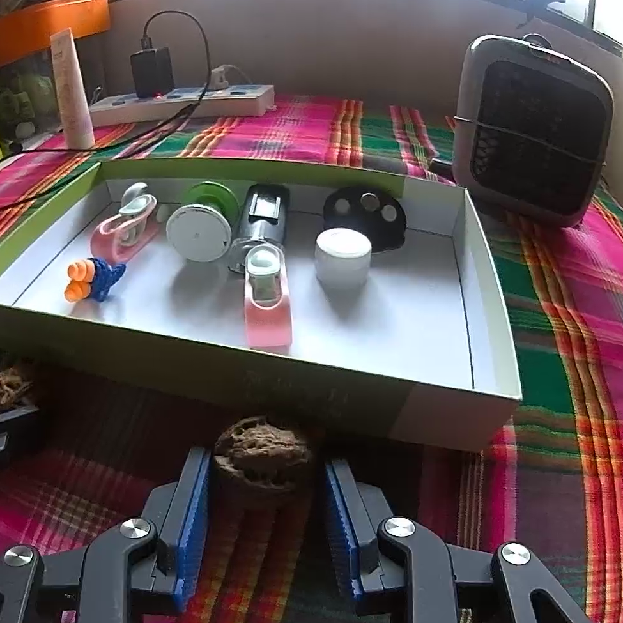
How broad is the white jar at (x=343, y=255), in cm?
around 2.6 centimetres
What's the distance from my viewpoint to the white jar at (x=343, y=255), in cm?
around 17.3 centimetres
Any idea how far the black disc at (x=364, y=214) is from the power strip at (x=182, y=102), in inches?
around 13.0 inches
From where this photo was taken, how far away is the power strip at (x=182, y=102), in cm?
around 39.0 centimetres
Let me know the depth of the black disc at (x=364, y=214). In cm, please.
around 19.8 centimetres
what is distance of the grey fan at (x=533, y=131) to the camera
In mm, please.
around 185 millimetres
